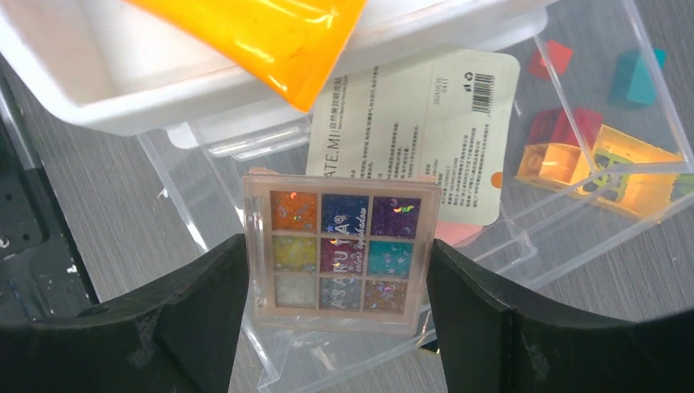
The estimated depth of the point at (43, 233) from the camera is 13.3 inches.
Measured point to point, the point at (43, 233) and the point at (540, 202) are 18.9 inches apart.
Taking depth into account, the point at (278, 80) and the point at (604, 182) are 13.7 inches apart.
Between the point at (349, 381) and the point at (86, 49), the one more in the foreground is the point at (86, 49).
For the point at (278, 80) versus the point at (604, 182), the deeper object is the point at (604, 182).
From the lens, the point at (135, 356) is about 2.5 inches away.
